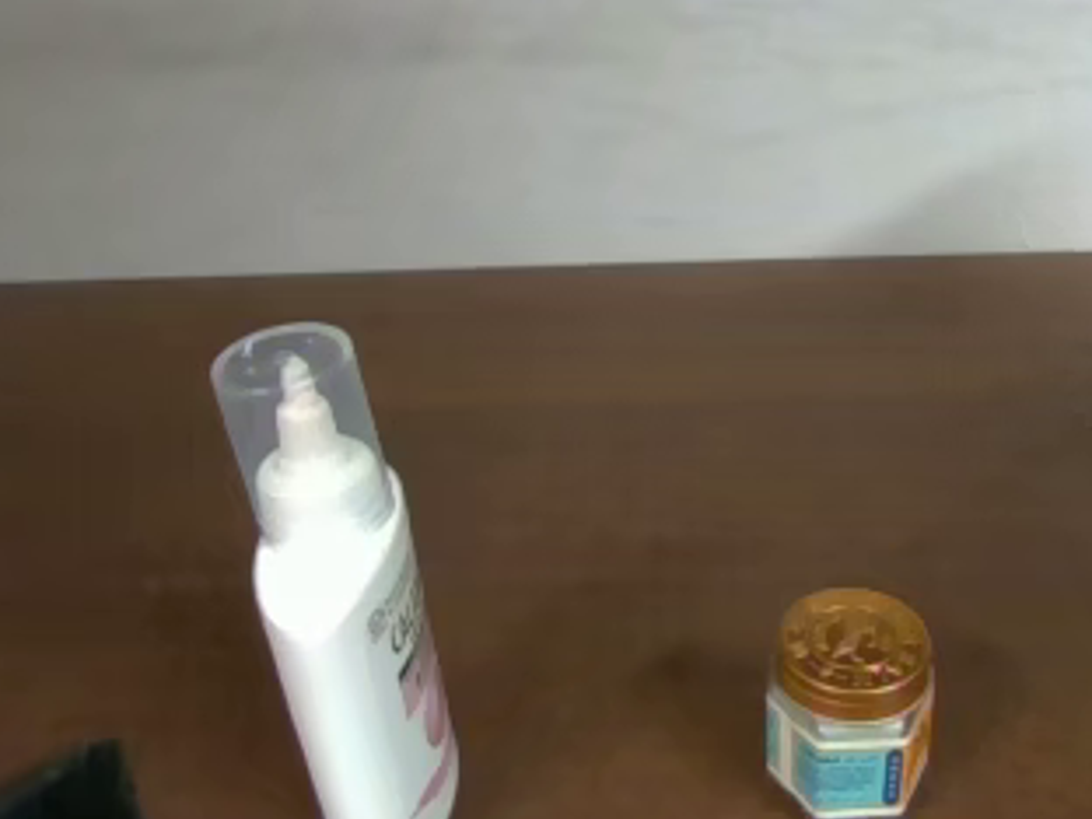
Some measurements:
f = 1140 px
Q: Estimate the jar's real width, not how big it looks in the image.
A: The width of the jar is 42 mm.
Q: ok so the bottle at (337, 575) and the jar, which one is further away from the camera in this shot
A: Comparing how far the bottle at (337, 575) and the jar are from the camera, the farther is the jar.
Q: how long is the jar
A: In the real world, the longest dimension of the jar is about 59 mm.
